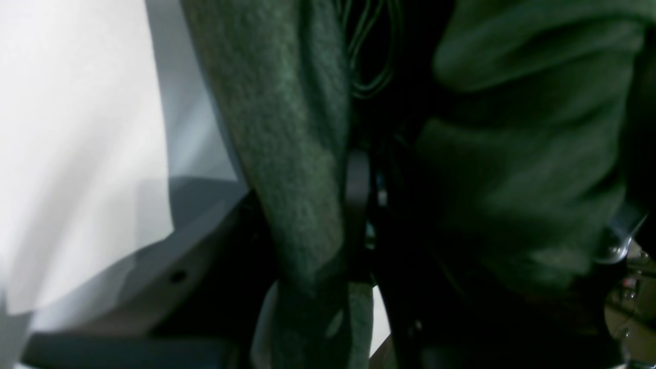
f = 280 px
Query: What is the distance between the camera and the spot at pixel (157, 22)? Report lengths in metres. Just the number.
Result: 0.064
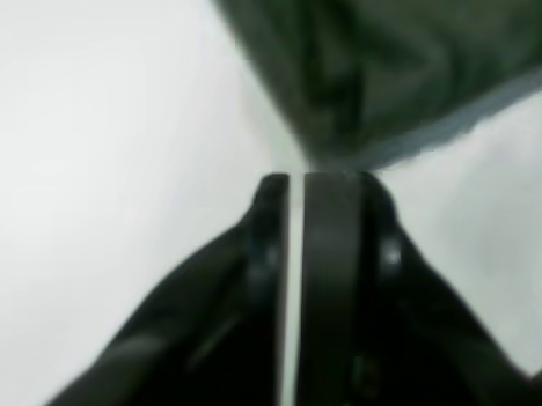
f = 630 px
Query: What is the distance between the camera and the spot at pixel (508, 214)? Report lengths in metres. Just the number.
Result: 0.253
